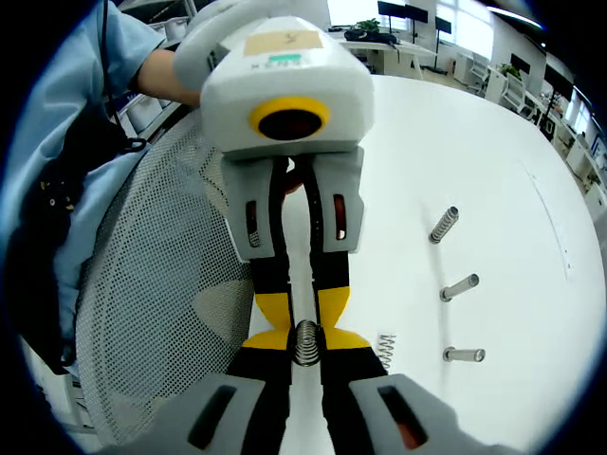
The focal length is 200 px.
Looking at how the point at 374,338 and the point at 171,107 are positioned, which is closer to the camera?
the point at 374,338

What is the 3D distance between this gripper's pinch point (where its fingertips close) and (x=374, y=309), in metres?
0.09

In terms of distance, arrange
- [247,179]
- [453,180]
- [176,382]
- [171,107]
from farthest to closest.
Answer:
[171,107] → [453,180] → [176,382] → [247,179]

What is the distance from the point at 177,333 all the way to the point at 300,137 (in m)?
0.22

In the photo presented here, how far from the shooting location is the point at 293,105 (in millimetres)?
53

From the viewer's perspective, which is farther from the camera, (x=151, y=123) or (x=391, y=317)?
(x=151, y=123)

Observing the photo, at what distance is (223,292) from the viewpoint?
23.7cm

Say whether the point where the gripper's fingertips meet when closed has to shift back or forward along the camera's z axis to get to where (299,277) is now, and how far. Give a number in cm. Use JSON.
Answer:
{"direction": "forward", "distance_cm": 9.3}

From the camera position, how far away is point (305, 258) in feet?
0.75

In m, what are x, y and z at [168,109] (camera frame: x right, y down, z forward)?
(-1.002, -0.905, 0.971)

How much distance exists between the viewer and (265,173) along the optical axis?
111 mm

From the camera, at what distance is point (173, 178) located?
0.634ft

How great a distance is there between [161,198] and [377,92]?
55.5 cm

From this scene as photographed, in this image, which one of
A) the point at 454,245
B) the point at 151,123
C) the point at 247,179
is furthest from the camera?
the point at 151,123

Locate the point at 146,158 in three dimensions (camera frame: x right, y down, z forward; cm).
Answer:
(-17.9, -8.5, 15.8)

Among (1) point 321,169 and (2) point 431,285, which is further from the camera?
(2) point 431,285

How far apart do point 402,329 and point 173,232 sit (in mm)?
274

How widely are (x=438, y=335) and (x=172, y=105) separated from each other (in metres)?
1.77

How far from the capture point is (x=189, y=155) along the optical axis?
8.15 inches

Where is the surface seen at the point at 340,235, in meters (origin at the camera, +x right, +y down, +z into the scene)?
(0.020, 0.000, 0.119)

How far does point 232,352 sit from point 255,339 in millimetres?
173

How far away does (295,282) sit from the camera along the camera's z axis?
217 millimetres

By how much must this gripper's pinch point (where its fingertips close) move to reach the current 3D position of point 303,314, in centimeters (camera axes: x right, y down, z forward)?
(-0.9, 2.1, 7.3)

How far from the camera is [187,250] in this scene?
210mm

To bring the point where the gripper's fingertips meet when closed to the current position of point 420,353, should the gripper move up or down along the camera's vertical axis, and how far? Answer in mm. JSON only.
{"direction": "down", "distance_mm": 61}

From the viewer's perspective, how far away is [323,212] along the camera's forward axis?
0.12m
